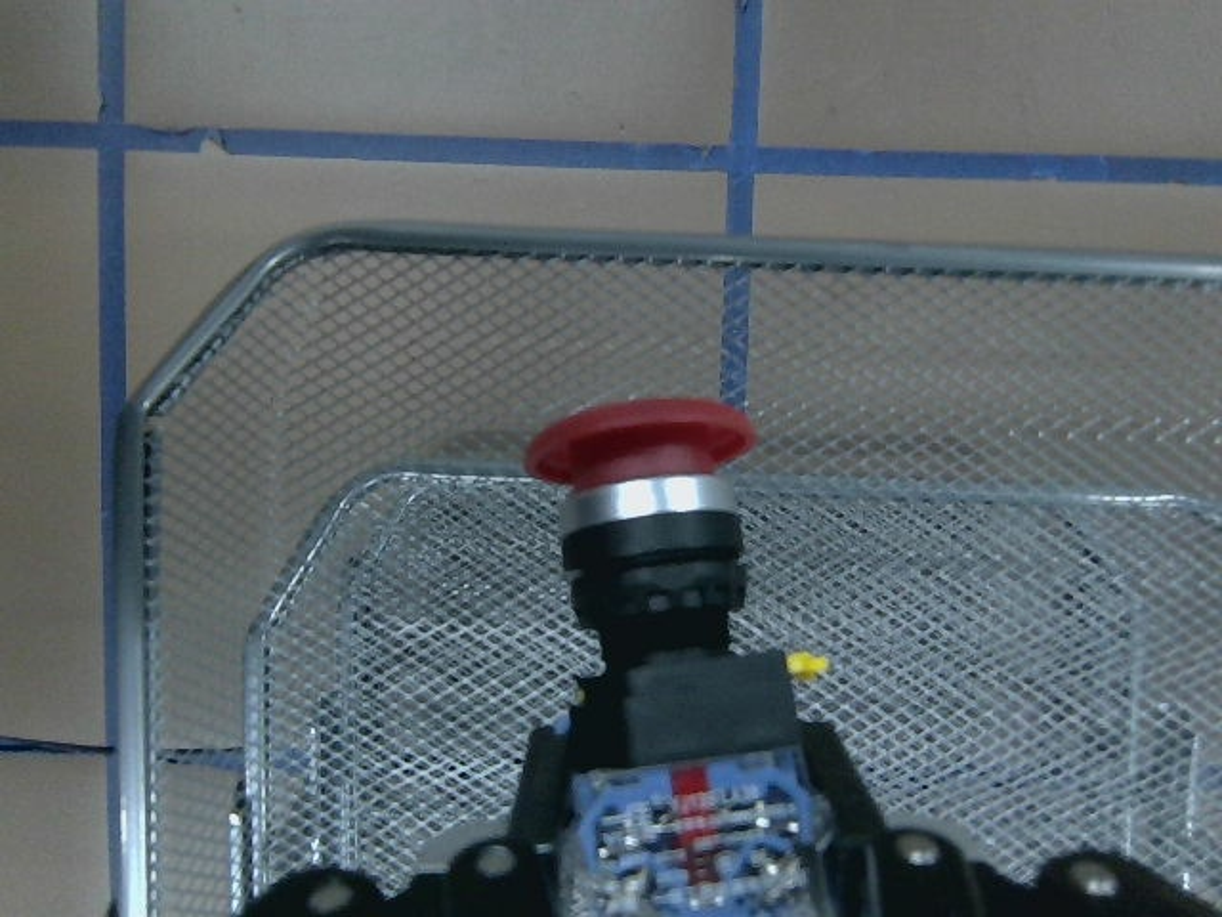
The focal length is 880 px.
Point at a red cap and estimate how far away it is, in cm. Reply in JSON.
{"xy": [608, 444], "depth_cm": 16.2}
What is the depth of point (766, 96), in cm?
33.1
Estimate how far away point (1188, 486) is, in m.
0.339
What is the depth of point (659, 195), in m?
0.334
